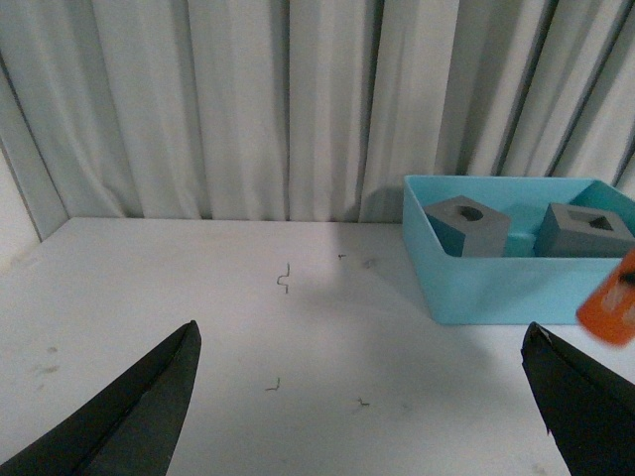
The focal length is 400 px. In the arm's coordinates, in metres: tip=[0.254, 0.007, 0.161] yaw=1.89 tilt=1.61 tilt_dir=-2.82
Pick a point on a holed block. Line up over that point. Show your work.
Holed block: pixel (470, 228)
Where the gripper would land: below the image
Error right in the image ≈ 0.194 m
Error up in the image ≈ 0.378 m
Image right, in the arm's axes = (cos(yaw), sin(yaw)) = (cos(1.89), sin(1.89)) = (-0.314, 0.949)
Image up, in the arm's axes = (-sin(yaw), cos(yaw)) = (-0.949, -0.314)
Move = error right × image right + error up × image up = 0.194 × (-0.314, 0.949) + 0.378 × (-0.949, -0.314) = (-0.420, 0.065) m
Goal = tip + move = (0.254, 0.007) + (-0.420, 0.065) = (-0.166, 0.072) m
Length of the move = √((-0.420)² + 0.065²) = 0.425 m
Lined up already (within 0.02 m)? 0.425 ≥ 0.02, so no
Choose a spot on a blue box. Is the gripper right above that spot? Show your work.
Blue box: pixel (517, 288)
Where the gripper would land: below the image
Error right in the image ≈ 0.222 m
Error up in the image ≈ 0.287 m
Image right, in the arm's axes = (cos(yaw), sin(yaw)) = (cos(1.89), sin(1.89)) = (-0.314, 0.949)
Image up, in the arm's axes = (-sin(yaw), cos(yaw)) = (-0.949, -0.314)
Move = error right × image right + error up × image up = 0.222 × (-0.314, 0.949) + 0.287 × (-0.949, -0.314) = (-0.342, 0.121) m
Goal = tip + move = (0.254, 0.007) + (-0.342, 0.121) = (-0.088, 0.128) m
Length of the move = √((-0.342)² + 0.121²) = 0.363 m
Lined up (within 0.02 m)? 0.363 ≥ 0.02, so no
